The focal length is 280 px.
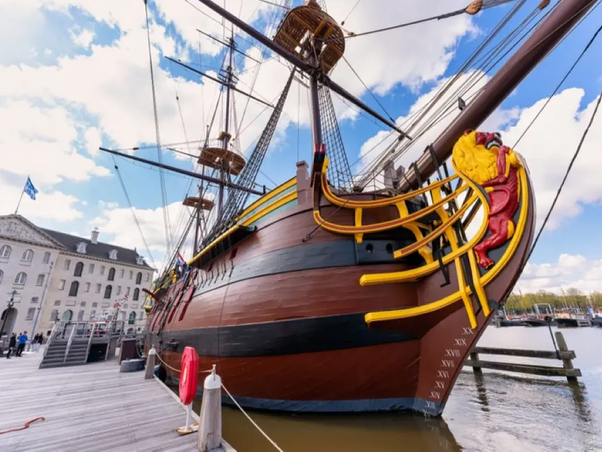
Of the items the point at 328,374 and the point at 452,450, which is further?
the point at 328,374

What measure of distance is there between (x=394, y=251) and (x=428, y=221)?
874 mm

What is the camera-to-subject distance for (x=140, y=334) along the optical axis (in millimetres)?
19644

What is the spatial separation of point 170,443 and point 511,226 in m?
4.91

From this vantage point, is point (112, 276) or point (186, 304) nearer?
point (186, 304)

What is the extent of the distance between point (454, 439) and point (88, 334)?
17.7m

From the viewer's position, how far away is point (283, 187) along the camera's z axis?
606cm

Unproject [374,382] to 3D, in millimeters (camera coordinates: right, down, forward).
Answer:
(1171, 2500, 4462)

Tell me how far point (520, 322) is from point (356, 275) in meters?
60.5

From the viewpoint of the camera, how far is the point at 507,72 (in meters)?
4.13

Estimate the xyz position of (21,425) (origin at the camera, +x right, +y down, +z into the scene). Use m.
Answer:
(-3.79, 2.71, 3.75)

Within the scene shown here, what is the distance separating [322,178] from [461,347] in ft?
11.4

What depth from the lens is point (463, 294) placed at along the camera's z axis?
3956 millimetres

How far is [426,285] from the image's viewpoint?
4.63 metres

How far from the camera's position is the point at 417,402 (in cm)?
447

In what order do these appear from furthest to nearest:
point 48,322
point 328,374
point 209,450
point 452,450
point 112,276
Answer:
1. point 112,276
2. point 48,322
3. point 328,374
4. point 452,450
5. point 209,450

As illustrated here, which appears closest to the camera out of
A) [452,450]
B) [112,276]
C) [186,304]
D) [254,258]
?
[452,450]

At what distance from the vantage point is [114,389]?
597 cm

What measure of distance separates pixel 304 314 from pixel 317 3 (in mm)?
9811

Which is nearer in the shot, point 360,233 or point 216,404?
point 216,404

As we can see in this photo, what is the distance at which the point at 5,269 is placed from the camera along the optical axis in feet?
75.8

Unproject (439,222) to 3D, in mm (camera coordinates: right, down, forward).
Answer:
(2539, -61, 5110)

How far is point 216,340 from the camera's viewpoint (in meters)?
5.86
